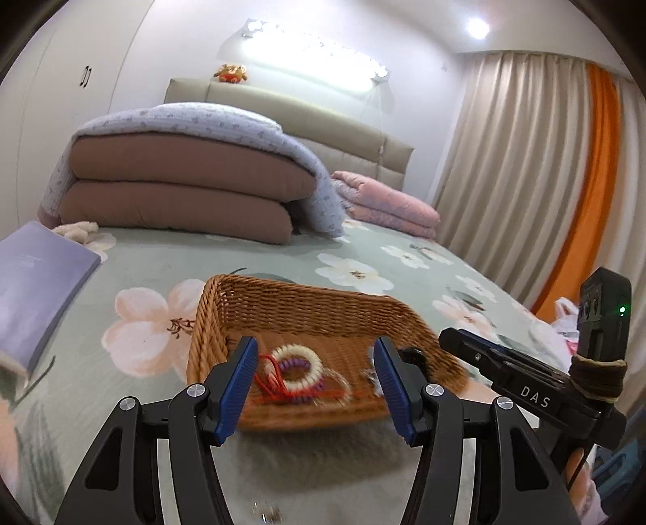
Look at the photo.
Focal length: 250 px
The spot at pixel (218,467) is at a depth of 14 centimetres.
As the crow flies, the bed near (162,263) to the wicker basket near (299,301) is 26 centimetres.
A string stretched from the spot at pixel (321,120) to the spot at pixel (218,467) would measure 180 centimetres.
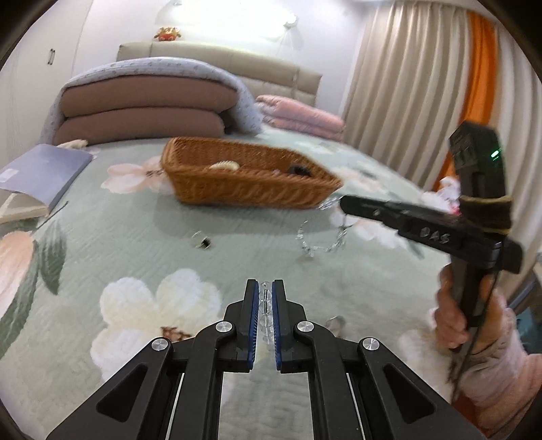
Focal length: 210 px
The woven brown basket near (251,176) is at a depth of 26 centimetres.
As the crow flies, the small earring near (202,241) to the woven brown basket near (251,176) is 10 centimetres.
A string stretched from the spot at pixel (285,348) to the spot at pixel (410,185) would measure 123 centimetres.
